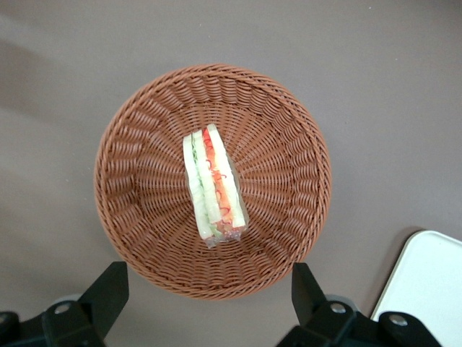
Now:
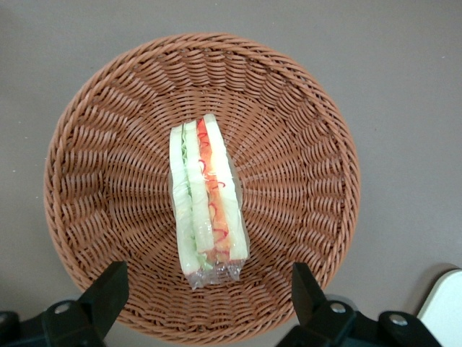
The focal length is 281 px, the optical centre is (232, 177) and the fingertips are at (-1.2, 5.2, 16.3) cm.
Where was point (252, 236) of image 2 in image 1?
[252, 215]
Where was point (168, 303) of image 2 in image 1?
[192, 271]
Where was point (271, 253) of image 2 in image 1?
[268, 227]
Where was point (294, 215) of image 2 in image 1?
[284, 196]
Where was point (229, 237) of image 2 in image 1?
[231, 212]
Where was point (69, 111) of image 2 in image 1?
[108, 132]
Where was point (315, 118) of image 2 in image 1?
[292, 120]
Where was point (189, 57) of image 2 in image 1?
[192, 83]
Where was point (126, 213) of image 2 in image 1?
[154, 205]
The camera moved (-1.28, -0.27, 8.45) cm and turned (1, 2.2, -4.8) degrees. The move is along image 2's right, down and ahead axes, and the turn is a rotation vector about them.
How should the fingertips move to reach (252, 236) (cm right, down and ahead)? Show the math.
In image 1: (252, 215)
Lens distortion: small
With the camera's turn undone = (252, 215) rotated by (-1, -2.2, 4.8) degrees = (238, 221)
Shift in y = 221 - 236 = -15 px
Pixels from centre = 221 - 177 = 44 px
Depth = (focal length * move down - pixels from centre * move ahead) / shift = (281 * (-0.27) - 44 * 8.45) / (-15) = (-75.87 - 371.8) / (-15) = -447.67 / (-15) = 29.8 cm
Right of the camera = (x - centre x) * depth / focal length = (252 - 232) * 29.8 / 281 = 2.1 cm
Down from the camera = (y - centre y) * depth / focal length = (236 - 177) * 29.8 / 281 = 6.3 cm
From the fingertips = (right, down, depth) - fingertips = (2.1, 6.3, 29.8) - (-1.2, 5.2, 16.3) = (3.3, 1.1, 13.5) cm
If I closed now, would that point be between the fingertips? no
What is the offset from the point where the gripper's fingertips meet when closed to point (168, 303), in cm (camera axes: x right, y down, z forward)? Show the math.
In image 1: (192, 271)
Lens distortion: small
With the camera's turn undone = (192, 271) rotated by (-1, -2.2, 4.8) degrees = (173, 273)
Shift in y = 273 - 303 = -30 px
Pixels from centre = 273 - 177 = 96 px
Depth = (focal length * move down - pixels from centre * move ahead) / shift = (281 * (-0.27) - 96 * 8.45) / (-30) = (-75.87 - 811.2) / (-30) = -887.07 / (-30) = 29.6 cm
Right of the camera = (x - centre x) * depth / focal length = (168 - 232) * 29.6 / 281 = -6.7 cm
Down from the camera = (y - centre y) * depth / focal length = (303 - 177) * 29.6 / 281 = 13.3 cm
From the fingertips = (right, down, depth) - fingertips = (-6.7, 13.3, 29.6) - (-1.2, 5.2, 16.3) = (-5.5, 8.1, 13.3) cm
If I closed now, would that point be between the fingertips? no
